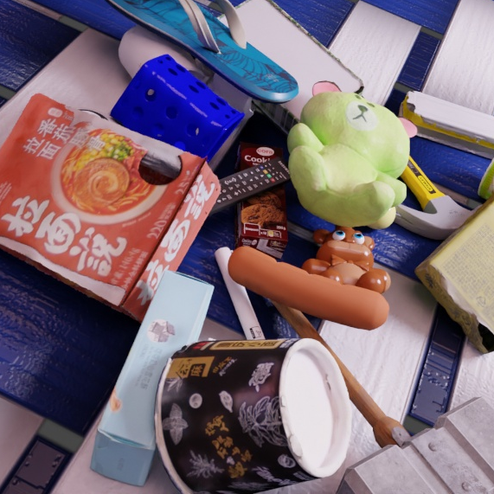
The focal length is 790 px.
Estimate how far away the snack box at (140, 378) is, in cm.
69.3
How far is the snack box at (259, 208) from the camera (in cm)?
89.1
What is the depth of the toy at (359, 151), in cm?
88.7
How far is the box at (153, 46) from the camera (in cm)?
97.4
